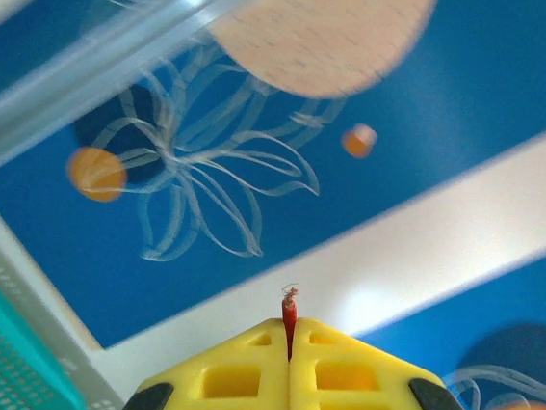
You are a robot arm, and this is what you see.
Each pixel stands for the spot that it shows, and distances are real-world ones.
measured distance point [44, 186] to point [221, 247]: 8.1 inches
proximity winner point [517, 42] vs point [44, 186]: point [517, 42]
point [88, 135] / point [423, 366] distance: 18.6 inches
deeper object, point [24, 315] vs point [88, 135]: point [24, 315]
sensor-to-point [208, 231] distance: 16.9 inches
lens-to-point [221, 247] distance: 17.1 inches
